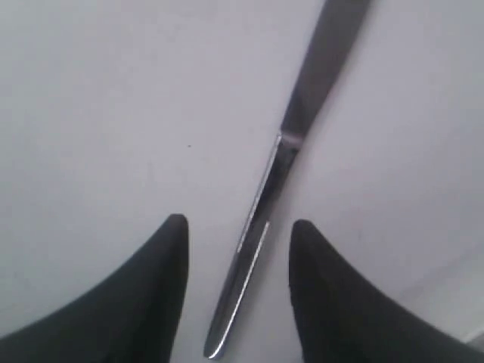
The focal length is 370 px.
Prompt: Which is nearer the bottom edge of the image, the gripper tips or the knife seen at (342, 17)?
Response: The gripper tips are nearer the bottom of the image than the knife seen at (342, 17).

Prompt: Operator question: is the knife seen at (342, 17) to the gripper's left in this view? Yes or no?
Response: No

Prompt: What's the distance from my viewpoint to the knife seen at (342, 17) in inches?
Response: I'd say 6.4 inches.

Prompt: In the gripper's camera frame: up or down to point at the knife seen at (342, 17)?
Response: That's a move up.

